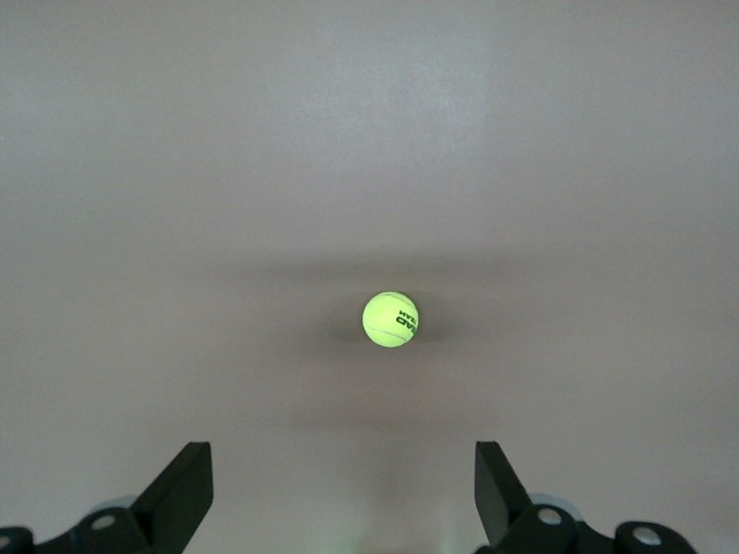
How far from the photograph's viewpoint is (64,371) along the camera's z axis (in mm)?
575

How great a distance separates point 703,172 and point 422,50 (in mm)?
325

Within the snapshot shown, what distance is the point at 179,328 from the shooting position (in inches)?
21.67

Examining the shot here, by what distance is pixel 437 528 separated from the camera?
61.9 cm

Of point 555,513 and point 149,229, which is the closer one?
point 555,513

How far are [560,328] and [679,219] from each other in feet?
0.568

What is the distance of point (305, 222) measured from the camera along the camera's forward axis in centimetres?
50.6

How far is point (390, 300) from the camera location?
0.483 metres

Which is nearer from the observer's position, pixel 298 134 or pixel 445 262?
pixel 298 134

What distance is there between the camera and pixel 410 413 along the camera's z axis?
57.0 cm

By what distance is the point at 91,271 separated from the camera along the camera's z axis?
535 mm

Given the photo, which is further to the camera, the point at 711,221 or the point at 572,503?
the point at 572,503

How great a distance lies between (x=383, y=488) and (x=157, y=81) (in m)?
0.565

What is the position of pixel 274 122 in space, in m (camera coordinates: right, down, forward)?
(-0.106, -0.170, 0.477)

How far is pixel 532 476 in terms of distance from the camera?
0.586 meters

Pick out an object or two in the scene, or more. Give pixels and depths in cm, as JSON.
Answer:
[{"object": "ball", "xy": [390, 319], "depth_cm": 47.5}]

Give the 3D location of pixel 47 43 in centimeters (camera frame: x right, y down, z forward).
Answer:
(-34.0, -25.0, 46.6)

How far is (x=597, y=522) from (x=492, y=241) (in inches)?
16.57
